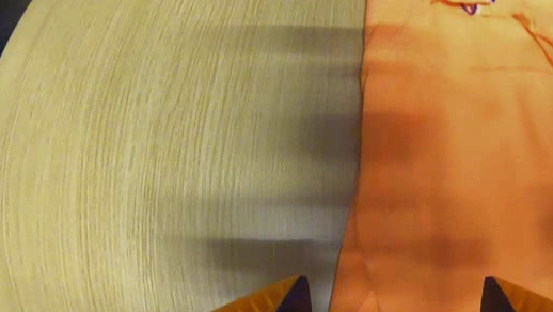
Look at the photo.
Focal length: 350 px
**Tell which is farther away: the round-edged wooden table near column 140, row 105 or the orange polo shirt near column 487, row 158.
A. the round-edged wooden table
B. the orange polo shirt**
A.

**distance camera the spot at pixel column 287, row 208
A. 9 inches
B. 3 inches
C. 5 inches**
A.

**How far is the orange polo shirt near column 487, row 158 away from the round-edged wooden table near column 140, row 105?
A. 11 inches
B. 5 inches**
A.

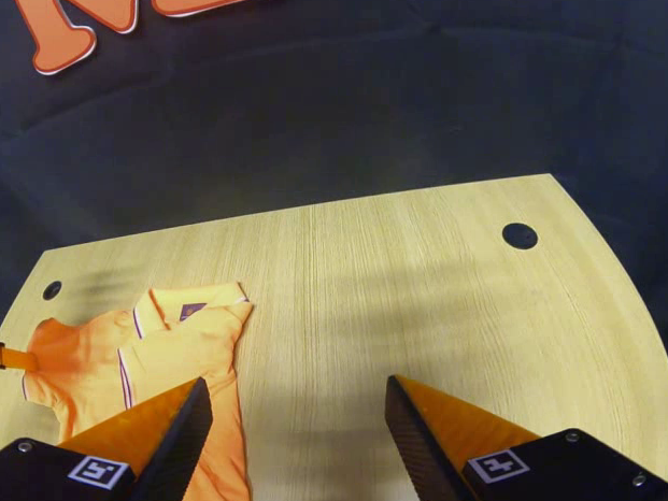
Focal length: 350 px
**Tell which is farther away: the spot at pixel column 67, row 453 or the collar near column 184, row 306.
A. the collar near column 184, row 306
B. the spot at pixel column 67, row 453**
A.

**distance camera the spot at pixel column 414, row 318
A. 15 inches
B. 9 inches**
A.

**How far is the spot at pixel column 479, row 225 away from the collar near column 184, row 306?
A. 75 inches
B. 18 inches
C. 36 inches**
B.

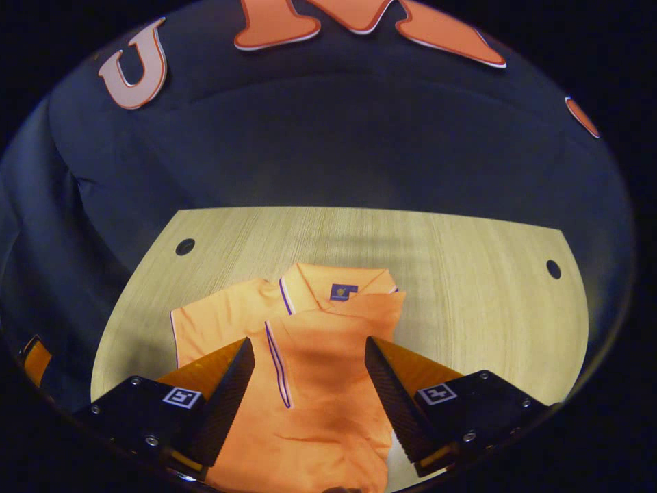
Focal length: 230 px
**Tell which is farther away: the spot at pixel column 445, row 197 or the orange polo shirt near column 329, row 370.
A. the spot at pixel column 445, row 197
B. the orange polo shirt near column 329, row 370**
A.

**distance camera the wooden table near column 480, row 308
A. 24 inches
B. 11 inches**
B.

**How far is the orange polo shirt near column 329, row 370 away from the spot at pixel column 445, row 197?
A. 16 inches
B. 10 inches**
A.

